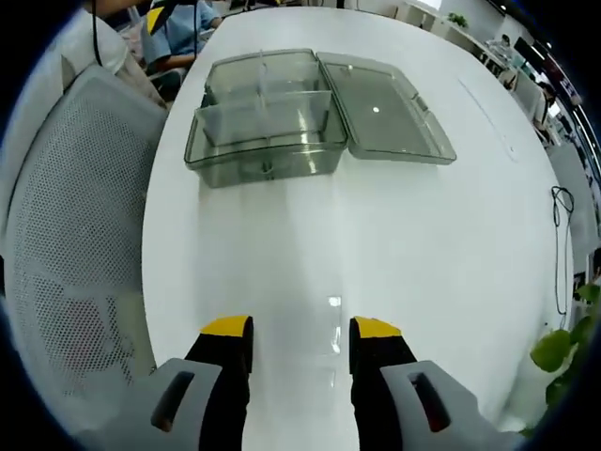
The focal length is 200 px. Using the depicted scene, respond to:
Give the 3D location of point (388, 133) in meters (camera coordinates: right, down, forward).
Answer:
(0.078, -0.086, 0.150)

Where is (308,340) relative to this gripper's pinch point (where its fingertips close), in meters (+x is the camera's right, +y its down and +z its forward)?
(0.001, 0.020, 0.006)

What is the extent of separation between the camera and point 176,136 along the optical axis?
0.588 feet

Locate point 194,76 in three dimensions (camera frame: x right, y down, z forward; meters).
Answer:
(-0.173, -0.250, 0.216)

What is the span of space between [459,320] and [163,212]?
0.302m

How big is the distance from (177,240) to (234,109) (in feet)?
0.393

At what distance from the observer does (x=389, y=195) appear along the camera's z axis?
16.1 centimetres

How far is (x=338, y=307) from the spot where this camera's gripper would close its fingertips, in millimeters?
27

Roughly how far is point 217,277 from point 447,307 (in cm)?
20.2

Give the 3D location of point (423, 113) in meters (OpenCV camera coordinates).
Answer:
(0.135, -0.129, 0.160)

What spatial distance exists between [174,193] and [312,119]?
14.7 centimetres

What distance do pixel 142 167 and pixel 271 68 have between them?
0.196 meters

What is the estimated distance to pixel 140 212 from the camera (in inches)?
6.69

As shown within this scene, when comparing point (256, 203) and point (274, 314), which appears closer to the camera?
point (274, 314)

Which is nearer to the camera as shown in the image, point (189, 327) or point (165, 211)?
point (189, 327)

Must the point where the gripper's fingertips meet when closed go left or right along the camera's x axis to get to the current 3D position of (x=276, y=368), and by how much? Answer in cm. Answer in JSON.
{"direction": "left", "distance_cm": 2.3}

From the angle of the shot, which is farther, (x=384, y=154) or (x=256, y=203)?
(x=256, y=203)

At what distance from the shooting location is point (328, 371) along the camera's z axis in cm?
12.4

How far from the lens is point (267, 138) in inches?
6.84

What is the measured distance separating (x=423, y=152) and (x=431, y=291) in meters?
0.124

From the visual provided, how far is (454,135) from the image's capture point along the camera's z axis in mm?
187

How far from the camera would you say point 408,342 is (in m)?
0.129

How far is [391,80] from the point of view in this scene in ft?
0.579

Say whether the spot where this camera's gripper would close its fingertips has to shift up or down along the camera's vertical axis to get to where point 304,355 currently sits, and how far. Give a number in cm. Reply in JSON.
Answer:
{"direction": "down", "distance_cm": 3.2}

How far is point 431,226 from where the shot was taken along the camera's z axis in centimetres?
15.4
